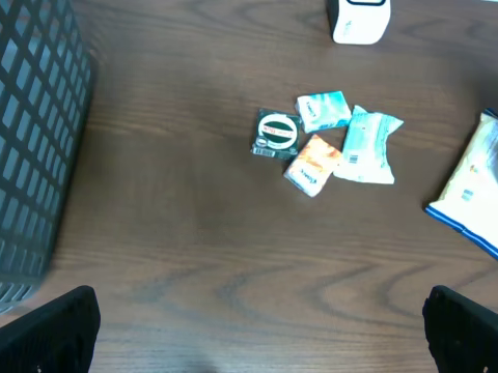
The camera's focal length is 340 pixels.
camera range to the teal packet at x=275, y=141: 47.5 centimeters.
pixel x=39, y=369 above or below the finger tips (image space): Below.
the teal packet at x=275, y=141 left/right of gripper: Right.
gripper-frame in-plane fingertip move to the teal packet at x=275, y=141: 2.3 centimeters right / 7.9 centimeters down.
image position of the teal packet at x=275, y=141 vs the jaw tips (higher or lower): Higher.
